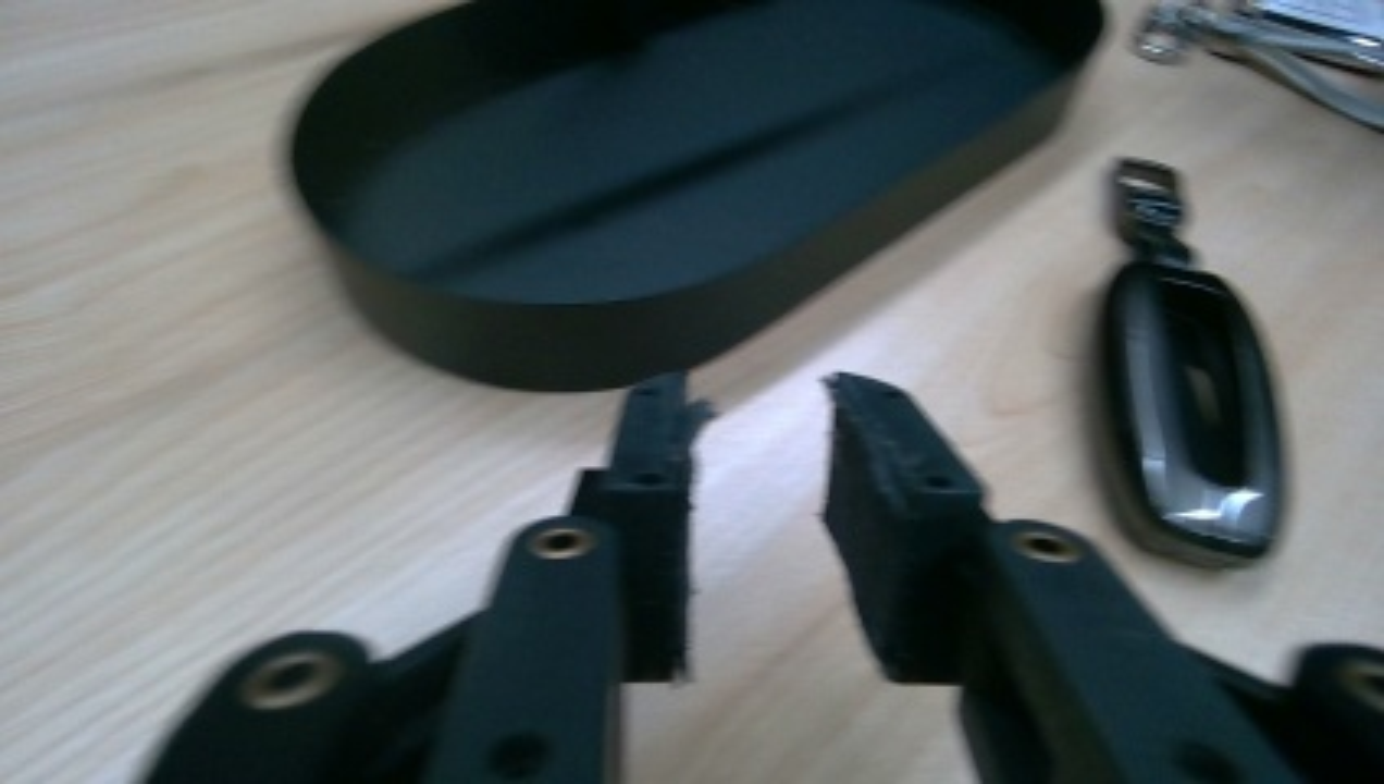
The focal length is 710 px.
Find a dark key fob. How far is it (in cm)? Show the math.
Location: (1183, 374)
Endpoints: (1104, 371), (1263, 354)
Size in the image = √((1263 - 1104)² + (371 - 354)²) = 160 px
Actual size ≈ 3.9 cm
Depth = focal length · actual size / size in the image = 710 · 3.9 / 160 = 17.3 cm
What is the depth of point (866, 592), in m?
0.087
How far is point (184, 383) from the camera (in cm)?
17.3
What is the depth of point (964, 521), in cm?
7.5
